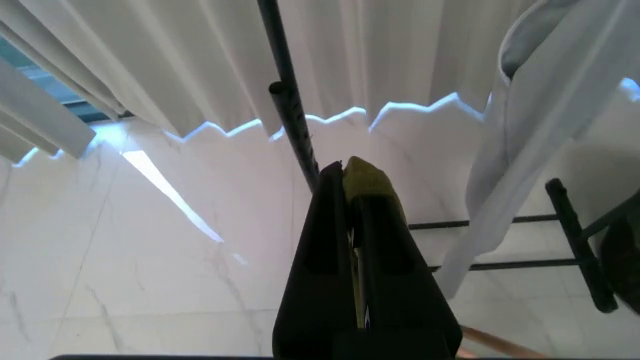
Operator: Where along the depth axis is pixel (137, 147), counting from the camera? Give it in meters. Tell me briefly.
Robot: Approximately 1.43 meters.
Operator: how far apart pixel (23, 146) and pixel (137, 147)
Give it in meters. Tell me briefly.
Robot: Roughly 0.56 meters in a straight line.
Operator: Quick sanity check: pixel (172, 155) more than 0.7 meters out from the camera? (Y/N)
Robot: Y.
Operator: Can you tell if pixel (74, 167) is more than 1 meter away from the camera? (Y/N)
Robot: Y.
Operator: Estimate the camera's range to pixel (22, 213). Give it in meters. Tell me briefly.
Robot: 1.36 meters, roughly.
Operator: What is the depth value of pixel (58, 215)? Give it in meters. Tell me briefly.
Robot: Maybe 1.32 meters.
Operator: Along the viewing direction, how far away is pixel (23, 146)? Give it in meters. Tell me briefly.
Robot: Somewhere near 1.48 meters.
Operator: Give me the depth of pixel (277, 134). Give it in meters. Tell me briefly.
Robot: About 1.37 meters.
